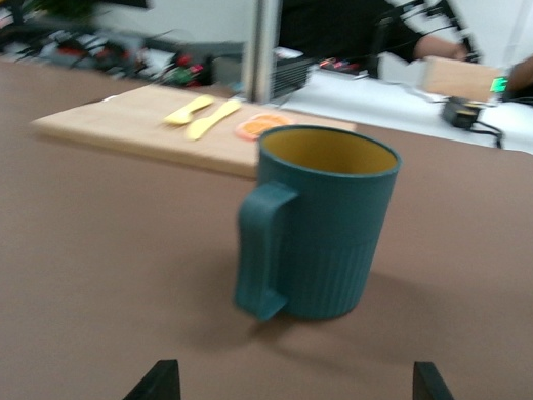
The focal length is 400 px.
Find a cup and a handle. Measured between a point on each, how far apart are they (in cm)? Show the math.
Cup: pixel (312, 216), depth ≈ 20.3 cm
Handle: pixel (259, 216), depth ≈ 18.7 cm
Gap in the image plane ≈ 2.4 cm
Depth gap = 20.3 − 18.7 = 1.6 cm
Straight-line distance = √(gap in the image plane² + depth gap²) = √(2.4² + 1.6²) = 2.9 cm
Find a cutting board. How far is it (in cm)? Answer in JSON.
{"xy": [125, 122], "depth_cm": 45.2}
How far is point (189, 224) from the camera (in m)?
0.318
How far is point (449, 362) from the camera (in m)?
0.231
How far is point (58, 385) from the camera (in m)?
0.180
